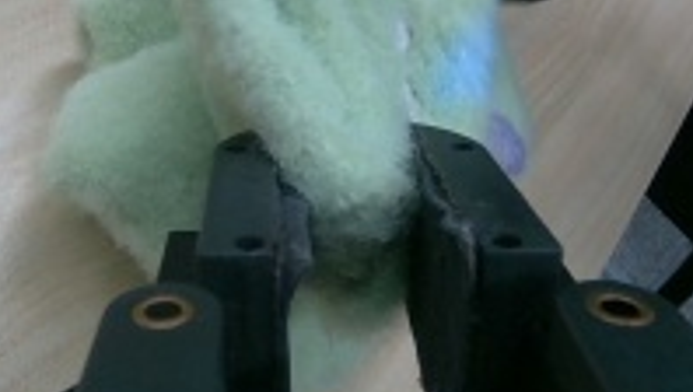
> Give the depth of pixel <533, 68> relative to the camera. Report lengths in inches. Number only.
9.7
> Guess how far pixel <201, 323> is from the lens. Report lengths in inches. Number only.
2.6
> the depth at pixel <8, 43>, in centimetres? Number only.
14.5
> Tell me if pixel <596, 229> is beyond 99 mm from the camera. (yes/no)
Yes.
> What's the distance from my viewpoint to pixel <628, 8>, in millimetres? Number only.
305
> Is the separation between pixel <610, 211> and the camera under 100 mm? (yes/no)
No.
